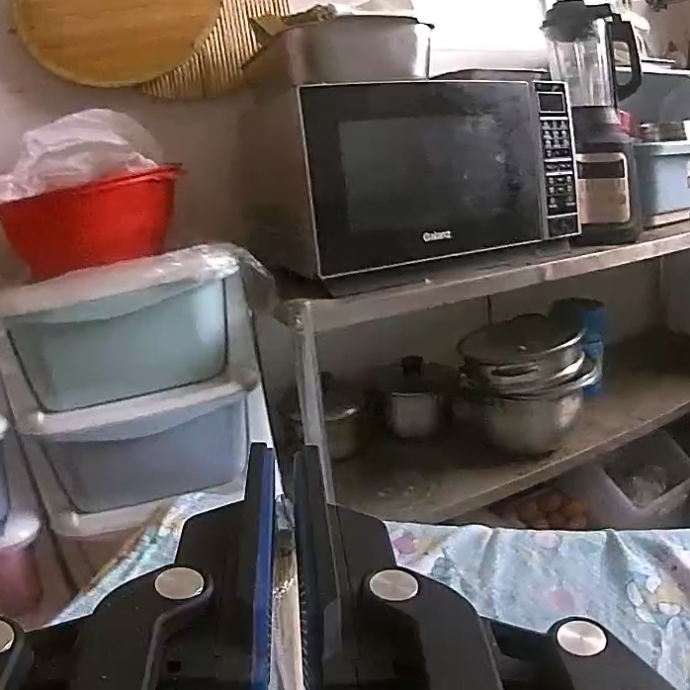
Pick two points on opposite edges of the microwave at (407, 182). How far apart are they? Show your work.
Actual size: about 25.2 cm
Edge pixels: (402, 81), (412, 264)
Size in the image = sqrt((412 - 402)^2 + (264 - 81)^2) = 183 px
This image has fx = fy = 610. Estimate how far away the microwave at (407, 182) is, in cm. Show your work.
Distance from the camera = focal length * actual size / size in the image = 610 * 25.2 / 183 = 84.0 cm
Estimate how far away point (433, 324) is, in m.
1.213
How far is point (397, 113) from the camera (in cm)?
77.6
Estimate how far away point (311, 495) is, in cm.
10.0
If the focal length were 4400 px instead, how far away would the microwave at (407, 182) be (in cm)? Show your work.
Distance from the camera = focal length * actual size / size in the image = 4400 * 25.2 / 183 = 605.9 cm
